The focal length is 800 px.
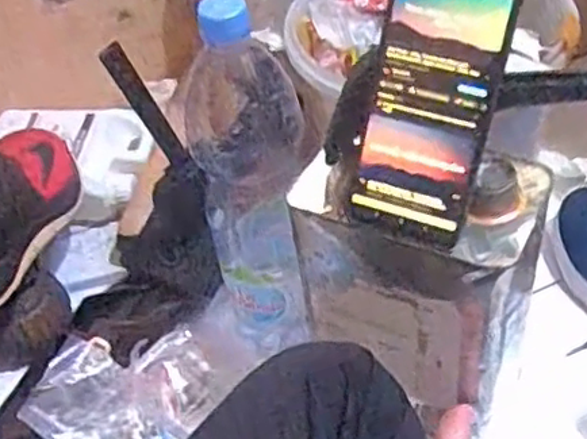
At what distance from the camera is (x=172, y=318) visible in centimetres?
74.1

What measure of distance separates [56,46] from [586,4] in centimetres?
63.4

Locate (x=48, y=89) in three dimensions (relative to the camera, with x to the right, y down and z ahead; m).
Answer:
(-0.265, -0.140, 0.903)

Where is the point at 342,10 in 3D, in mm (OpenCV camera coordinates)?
(43, -182, 708)

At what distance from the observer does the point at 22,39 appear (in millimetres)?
865

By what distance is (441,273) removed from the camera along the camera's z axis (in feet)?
1.683

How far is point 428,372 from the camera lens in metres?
0.604

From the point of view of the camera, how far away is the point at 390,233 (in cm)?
51.9

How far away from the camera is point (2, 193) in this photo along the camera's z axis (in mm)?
683

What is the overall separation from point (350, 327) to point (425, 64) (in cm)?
21.2

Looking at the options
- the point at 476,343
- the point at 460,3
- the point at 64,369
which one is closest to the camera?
the point at 460,3

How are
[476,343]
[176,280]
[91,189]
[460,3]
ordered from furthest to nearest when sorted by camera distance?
[91,189] → [176,280] → [476,343] → [460,3]

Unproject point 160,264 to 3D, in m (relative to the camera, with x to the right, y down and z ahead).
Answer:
(-0.124, 0.042, 0.764)

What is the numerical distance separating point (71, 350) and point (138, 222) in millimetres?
184

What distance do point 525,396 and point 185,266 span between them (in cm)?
32.6

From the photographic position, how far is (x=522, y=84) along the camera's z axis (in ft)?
1.753

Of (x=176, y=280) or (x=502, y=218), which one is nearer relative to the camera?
(x=502, y=218)

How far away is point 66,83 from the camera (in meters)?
0.903

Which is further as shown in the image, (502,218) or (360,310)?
(360,310)

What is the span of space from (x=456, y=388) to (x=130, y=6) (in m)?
0.582

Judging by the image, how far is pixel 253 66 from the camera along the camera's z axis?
575mm

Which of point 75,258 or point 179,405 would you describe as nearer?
point 179,405

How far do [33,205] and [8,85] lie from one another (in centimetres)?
23.8
